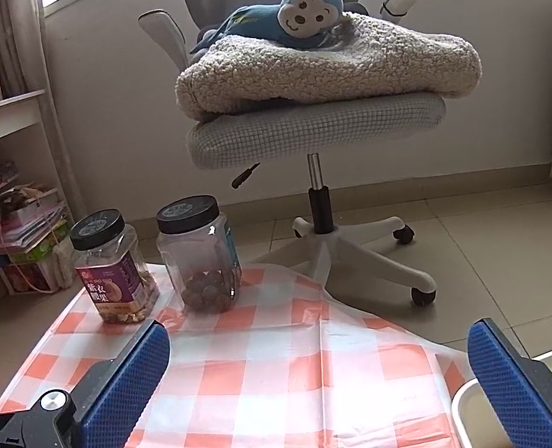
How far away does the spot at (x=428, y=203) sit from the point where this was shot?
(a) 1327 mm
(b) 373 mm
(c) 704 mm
a
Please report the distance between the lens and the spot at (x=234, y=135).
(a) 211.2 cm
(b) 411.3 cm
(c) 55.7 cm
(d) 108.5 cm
c
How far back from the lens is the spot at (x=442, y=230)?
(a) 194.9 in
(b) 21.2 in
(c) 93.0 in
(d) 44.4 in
d
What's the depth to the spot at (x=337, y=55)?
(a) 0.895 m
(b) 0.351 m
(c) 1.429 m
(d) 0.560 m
d
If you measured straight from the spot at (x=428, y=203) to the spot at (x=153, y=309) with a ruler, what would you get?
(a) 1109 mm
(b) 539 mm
a
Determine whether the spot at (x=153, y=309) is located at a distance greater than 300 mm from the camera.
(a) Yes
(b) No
a
